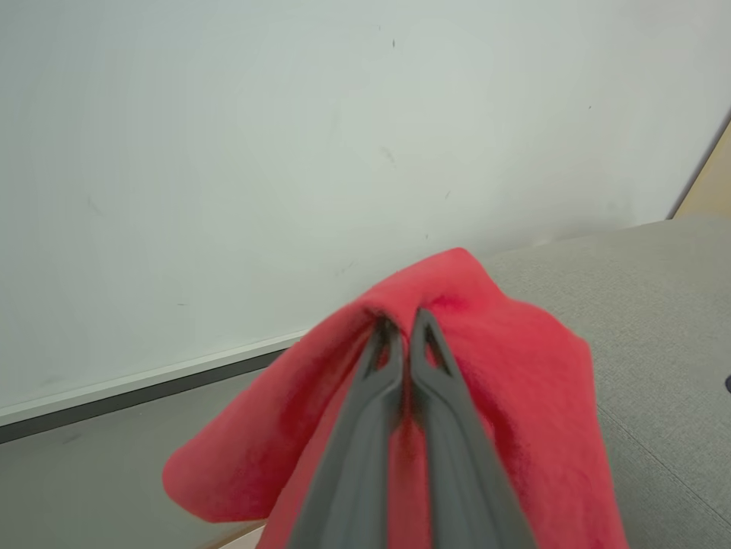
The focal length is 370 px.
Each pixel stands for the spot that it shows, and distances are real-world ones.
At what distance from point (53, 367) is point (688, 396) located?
86.1 cm

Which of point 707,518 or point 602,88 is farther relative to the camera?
point 602,88

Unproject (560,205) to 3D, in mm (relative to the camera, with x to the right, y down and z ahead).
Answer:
(553, -196, 1013)

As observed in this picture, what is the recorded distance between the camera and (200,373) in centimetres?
72.0

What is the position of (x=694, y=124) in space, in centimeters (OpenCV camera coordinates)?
(109.8, -50.5, 113.4)

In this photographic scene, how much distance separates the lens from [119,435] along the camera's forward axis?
639mm

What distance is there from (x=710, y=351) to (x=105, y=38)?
2.609 feet

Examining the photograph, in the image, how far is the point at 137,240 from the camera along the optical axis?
1.798ft

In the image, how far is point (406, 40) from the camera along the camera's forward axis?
0.57 m

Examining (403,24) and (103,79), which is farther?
(403,24)

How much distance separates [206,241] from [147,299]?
0.13 m

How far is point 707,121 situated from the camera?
3.829 feet

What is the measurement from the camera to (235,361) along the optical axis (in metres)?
0.73

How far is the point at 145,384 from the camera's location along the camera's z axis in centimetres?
66.6

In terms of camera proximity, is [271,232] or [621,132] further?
[621,132]

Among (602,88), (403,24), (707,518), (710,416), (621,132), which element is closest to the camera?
(707,518)

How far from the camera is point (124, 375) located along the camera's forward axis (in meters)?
0.65

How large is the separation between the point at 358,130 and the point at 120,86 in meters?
0.32

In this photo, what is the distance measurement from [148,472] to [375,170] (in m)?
0.62

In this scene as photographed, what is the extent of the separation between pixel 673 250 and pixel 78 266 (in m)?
0.96

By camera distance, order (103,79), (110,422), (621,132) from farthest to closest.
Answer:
(621,132) > (110,422) > (103,79)

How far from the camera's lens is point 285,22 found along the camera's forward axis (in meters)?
0.49

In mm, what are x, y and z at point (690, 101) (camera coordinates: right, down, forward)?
(995, -534, 1044)
